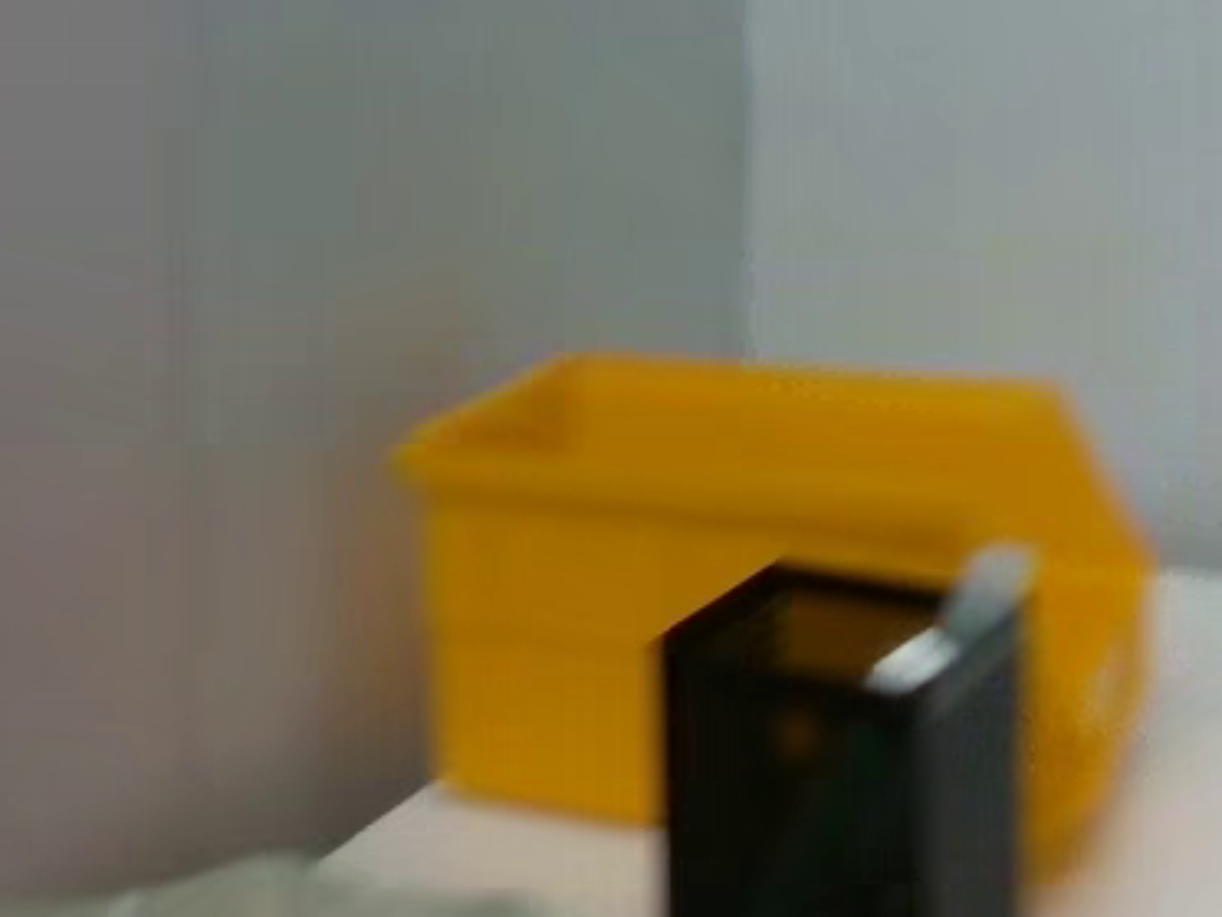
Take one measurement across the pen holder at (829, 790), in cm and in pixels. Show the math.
True size ≈ 8.8 cm
Edges: (665, 759), (1019, 759)
Size in pixels = 1019 − 665 = 354 px
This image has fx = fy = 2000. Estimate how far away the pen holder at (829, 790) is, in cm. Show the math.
Depth = focal length × true size ÷ size in pixels = 2000 × 8.8 ÷ 354 = 49.7 cm
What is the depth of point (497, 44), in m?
0.750
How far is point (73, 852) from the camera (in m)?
0.574
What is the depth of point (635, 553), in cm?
60.7
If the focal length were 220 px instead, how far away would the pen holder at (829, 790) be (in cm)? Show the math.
Depth = focal length × true size ÷ size in pixels = 220 × 8.8 ÷ 354 = 5.5 cm
